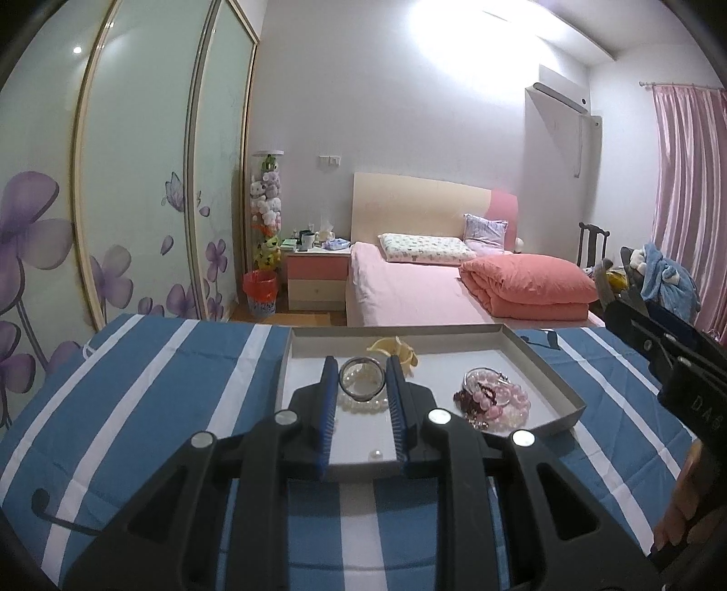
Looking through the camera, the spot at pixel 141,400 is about 22.9 centimetres away.
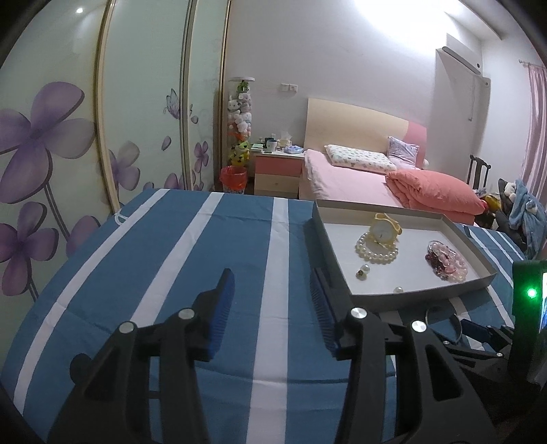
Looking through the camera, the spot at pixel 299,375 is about 14.1 centimetres away.
